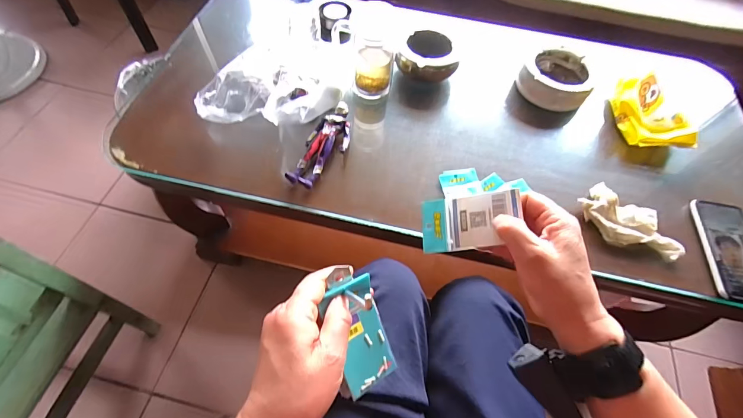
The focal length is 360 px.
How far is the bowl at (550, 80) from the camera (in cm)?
70.3
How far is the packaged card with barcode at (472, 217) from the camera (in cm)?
35.0
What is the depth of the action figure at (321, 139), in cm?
59.9
